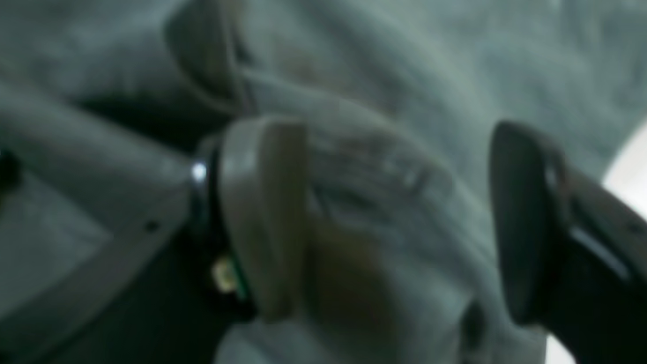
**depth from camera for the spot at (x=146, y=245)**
0.078 m

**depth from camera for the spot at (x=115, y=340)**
0.067 m

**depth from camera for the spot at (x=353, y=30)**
0.132 m

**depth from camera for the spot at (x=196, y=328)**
0.085 m

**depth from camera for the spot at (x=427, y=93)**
0.127 m

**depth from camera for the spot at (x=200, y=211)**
0.083 m

